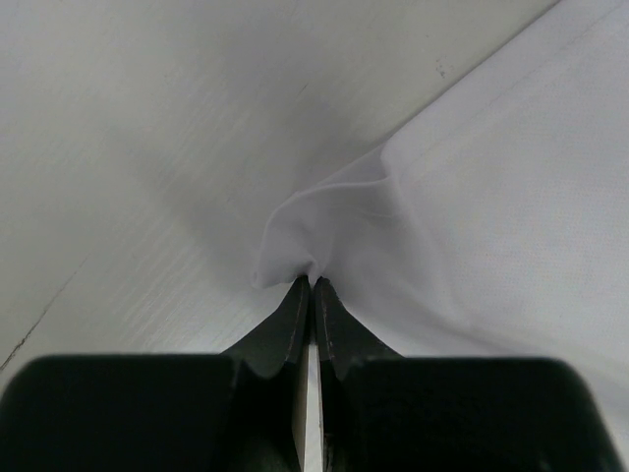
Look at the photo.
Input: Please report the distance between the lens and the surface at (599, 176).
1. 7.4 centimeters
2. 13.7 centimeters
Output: 2
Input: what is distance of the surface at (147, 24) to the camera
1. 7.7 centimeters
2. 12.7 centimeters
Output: 2
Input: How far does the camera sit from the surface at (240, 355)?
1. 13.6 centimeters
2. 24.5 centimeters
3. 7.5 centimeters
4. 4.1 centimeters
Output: 3
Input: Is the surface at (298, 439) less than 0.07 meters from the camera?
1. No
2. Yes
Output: 1
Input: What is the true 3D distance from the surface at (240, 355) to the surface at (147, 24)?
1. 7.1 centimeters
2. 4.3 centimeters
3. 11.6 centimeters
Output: 3
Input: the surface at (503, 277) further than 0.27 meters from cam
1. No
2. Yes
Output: 1
